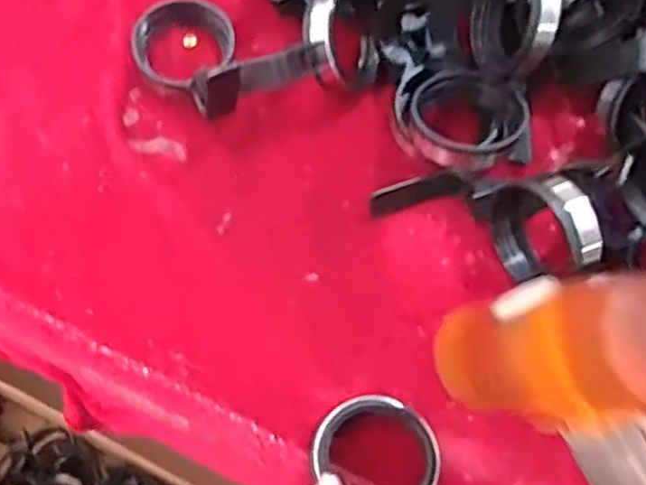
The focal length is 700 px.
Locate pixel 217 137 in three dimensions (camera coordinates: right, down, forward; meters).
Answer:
(-0.075, -0.074, 0.496)

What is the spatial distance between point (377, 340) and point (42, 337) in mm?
214

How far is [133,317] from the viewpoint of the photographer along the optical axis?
440 millimetres

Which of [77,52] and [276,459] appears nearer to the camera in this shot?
[276,459]

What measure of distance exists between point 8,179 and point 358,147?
245 mm

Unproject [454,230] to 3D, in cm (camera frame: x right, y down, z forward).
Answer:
(8.5, -0.7, 48.6)

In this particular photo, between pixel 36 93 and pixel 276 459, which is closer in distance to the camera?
pixel 276 459

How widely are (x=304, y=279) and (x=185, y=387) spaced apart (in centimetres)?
10.5

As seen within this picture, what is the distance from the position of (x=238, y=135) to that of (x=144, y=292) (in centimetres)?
13.2

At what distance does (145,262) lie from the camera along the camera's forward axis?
0.46 metres

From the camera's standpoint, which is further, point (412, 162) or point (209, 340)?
point (412, 162)

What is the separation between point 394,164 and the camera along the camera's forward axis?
1.649ft

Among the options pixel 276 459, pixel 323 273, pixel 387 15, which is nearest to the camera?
pixel 276 459

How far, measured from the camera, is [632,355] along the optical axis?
288 millimetres

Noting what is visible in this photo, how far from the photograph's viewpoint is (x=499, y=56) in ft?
1.66

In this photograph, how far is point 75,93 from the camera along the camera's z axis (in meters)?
0.50

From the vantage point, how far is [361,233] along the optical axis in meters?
0.48

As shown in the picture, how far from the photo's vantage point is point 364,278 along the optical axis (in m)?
0.47

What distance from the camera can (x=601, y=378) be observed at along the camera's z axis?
28.9 centimetres

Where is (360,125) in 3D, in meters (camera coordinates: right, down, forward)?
(0.024, -0.082, 0.512)

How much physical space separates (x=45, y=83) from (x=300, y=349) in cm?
26.8

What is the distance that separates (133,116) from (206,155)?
0.206ft

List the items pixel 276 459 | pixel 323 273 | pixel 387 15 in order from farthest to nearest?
pixel 387 15, pixel 323 273, pixel 276 459
